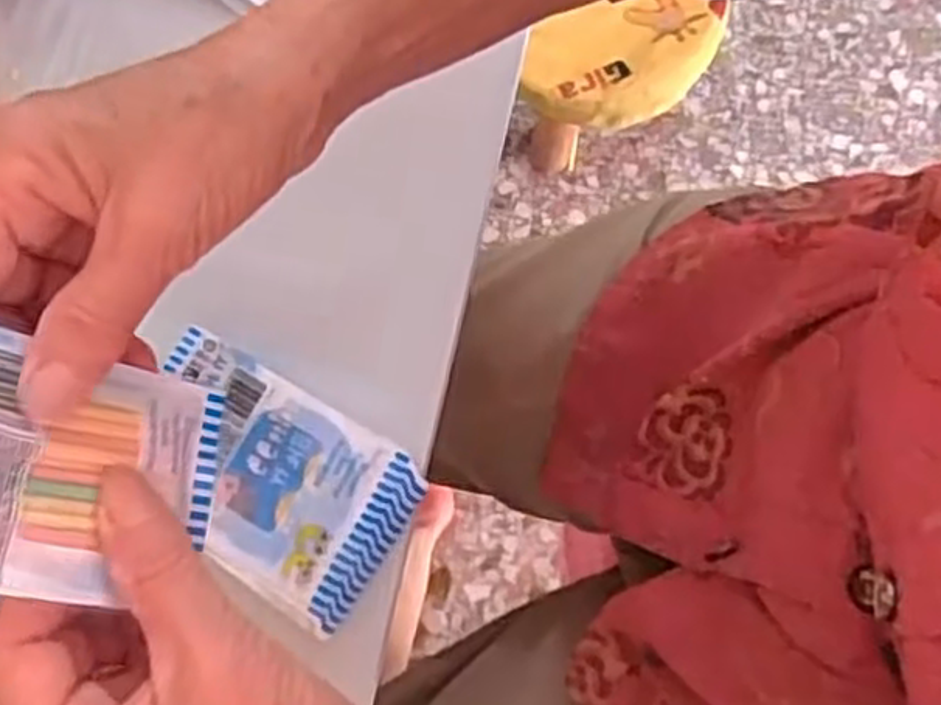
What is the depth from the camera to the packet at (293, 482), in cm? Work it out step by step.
Edges: (162, 364), (410, 529)
Physical size across the view ≈ 11.3 cm
Apparent size = √((410 − 162)² + (529 − 364)²) = 298 px
Focal length ≈ 1030 px
Depth = focal length × physical size ÷ apparent size = 1030 × 11.3 ÷ 298 = 39.1 cm
